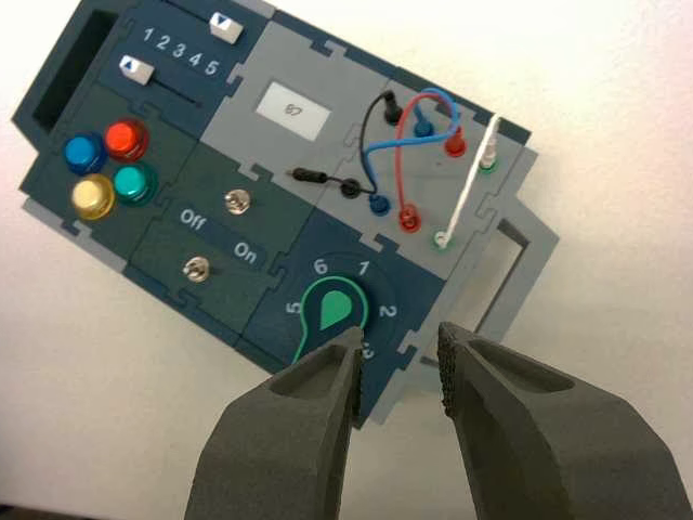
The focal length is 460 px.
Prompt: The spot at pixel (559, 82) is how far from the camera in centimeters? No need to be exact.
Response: 37 centimetres.

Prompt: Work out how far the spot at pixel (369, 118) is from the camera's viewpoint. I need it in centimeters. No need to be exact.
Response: 31 centimetres.

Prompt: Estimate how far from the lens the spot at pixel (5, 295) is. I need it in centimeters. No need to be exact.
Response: 45 centimetres.

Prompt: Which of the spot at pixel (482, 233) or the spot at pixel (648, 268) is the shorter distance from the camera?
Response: The spot at pixel (482, 233).

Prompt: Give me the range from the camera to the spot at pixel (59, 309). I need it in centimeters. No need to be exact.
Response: 44 centimetres.

